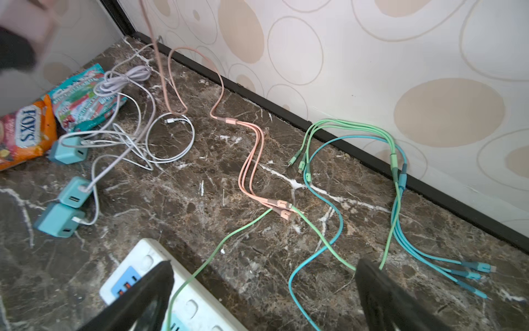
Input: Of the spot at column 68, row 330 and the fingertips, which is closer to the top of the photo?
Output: The fingertips
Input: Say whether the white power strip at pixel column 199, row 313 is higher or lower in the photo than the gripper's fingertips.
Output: Lower
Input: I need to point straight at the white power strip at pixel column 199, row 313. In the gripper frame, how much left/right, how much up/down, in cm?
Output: Left: 7.7 centimetres, down: 16.4 centimetres
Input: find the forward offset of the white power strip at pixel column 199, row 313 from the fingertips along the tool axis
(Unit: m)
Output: About 0.063 metres
